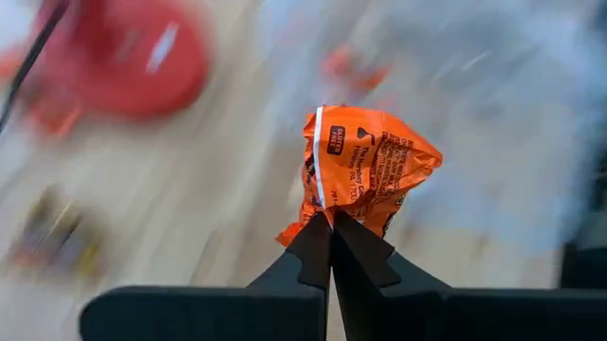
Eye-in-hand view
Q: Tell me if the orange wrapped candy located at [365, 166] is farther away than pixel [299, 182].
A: no
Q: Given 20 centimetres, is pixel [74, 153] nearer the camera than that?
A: no
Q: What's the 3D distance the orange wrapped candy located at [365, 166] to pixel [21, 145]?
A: About 301 millimetres apart.
